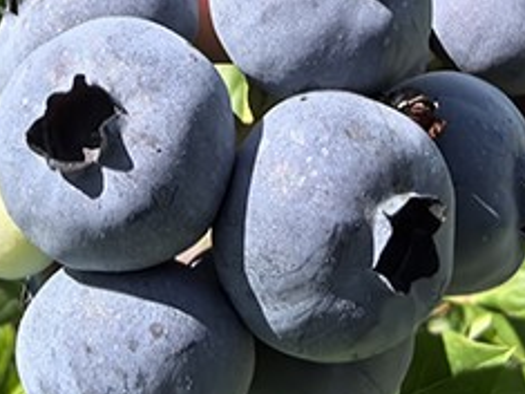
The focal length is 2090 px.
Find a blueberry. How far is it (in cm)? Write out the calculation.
Location: (336, 227)
Edge pixels: (322, 361), (347, 92)
Size in the image = sqrt((347 - 322)^2 + (361 - 92)^2) = 270 px
Actual size ≈ 1.7 cm
Distance from the camera = focal length * actual size / size in the image = 2090 * 1.7 / 270 = 13.2 cm
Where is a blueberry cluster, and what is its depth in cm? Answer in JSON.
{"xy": [284, 198], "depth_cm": 13.5}
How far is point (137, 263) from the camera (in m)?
0.138
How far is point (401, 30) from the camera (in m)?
0.143
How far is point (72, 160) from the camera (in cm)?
13.5
